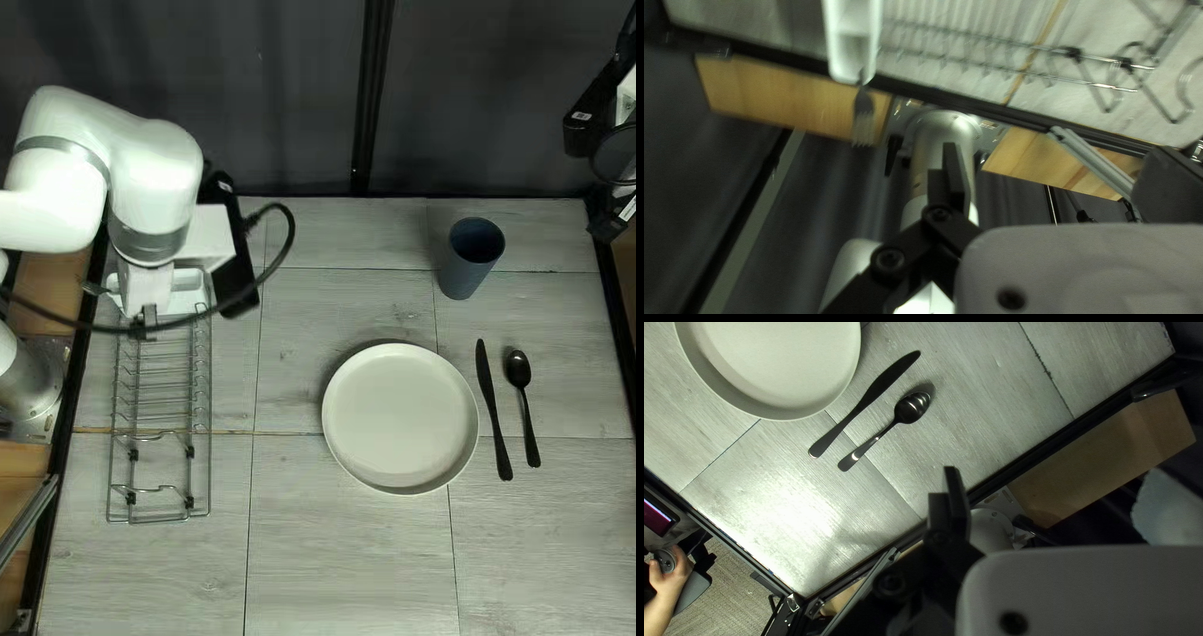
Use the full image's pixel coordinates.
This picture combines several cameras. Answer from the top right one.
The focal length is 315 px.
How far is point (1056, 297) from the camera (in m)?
0.065
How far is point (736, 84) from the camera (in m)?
0.486
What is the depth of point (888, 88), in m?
0.457
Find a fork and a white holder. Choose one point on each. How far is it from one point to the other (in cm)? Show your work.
Fork: pixel (863, 115), depth ~ 50.8 cm
White holder: pixel (851, 42), depth ~ 32.5 cm
Offset across the image ~ 5.7 cm
Depth offset = 50.8 - 32.5 = 18.3 cm
Distance = sqrt(offset across the image**2 + depth offset**2) = sqrt(5.7**2 + 18.3**2) = 19.2 cm
